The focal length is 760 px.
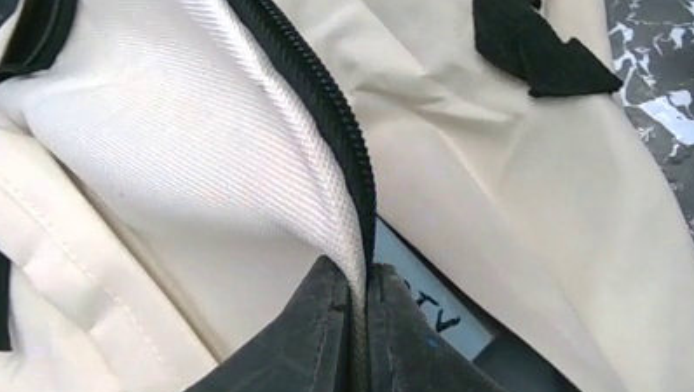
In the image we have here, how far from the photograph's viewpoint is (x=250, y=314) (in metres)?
0.177

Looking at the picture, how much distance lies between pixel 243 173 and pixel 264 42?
28mm

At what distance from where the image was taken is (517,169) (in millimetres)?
282

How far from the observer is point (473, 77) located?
288mm

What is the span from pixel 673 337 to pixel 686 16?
12.9 cm

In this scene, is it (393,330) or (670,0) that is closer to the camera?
(393,330)

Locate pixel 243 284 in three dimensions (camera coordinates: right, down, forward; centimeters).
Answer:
(-2.3, 2.0, 17.3)

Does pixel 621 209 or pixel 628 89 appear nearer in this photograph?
pixel 621 209

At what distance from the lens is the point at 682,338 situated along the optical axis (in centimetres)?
26.1

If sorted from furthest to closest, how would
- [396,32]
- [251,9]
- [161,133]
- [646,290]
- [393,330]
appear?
[396,32] → [646,290] → [161,133] → [251,9] → [393,330]

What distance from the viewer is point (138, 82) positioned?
16.2 cm

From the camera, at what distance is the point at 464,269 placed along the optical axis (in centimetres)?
27.2

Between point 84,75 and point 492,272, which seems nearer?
point 84,75

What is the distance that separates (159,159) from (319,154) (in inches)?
1.69

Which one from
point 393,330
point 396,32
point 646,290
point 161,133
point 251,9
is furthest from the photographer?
point 396,32

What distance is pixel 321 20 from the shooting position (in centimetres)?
29.9

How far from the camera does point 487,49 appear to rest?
0.281 meters

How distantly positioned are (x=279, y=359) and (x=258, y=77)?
0.064 metres

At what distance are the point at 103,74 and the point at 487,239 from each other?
15.5cm

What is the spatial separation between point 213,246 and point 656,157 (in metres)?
0.199

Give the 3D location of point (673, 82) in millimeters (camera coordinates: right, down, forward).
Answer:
(131, -45, 296)

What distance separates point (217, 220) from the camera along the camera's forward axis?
16.4 cm

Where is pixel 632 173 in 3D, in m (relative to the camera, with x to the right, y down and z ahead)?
(0.103, -0.008, 0.270)
